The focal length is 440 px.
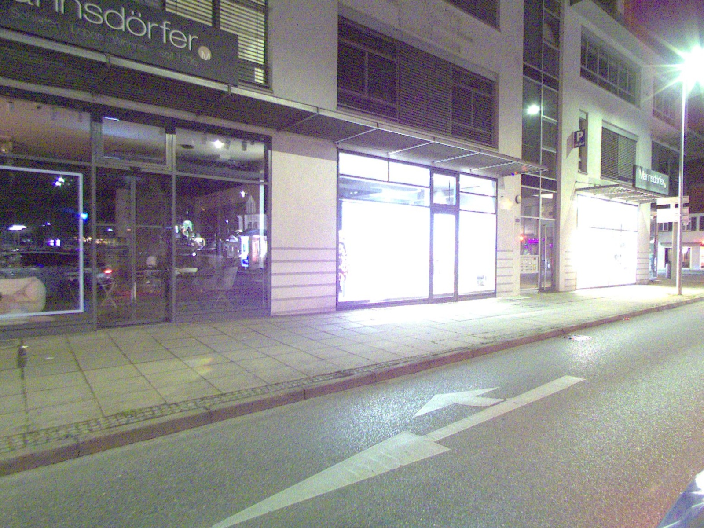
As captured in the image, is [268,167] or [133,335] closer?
[133,335]

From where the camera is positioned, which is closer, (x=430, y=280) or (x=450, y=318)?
(x=450, y=318)

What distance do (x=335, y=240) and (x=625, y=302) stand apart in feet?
29.2

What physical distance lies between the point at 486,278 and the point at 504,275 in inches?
46.9

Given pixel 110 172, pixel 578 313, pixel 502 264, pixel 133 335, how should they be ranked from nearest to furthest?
pixel 133 335
pixel 110 172
pixel 578 313
pixel 502 264

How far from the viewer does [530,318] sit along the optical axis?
9233 millimetres

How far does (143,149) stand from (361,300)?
6030 mm

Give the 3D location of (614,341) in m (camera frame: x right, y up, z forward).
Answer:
(4.59, -1.30, 7.56)

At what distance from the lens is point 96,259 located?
22.6ft

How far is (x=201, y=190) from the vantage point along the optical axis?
13583 millimetres

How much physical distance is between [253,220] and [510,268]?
802cm

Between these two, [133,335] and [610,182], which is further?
[610,182]

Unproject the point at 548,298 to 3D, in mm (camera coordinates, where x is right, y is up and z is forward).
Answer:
(5954, -990, 13129)

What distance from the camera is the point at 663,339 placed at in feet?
24.9

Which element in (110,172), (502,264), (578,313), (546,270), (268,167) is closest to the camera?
(110,172)

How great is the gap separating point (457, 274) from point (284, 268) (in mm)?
5455

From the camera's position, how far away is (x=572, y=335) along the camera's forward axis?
8.04 meters

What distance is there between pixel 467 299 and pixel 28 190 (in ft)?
53.2

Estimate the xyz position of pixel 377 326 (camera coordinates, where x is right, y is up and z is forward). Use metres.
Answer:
(0.48, -1.10, 8.03)

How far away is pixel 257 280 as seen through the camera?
9.97 metres

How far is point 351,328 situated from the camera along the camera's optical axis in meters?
7.76

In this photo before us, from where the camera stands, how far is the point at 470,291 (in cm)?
1264

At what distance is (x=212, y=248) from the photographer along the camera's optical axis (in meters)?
13.6
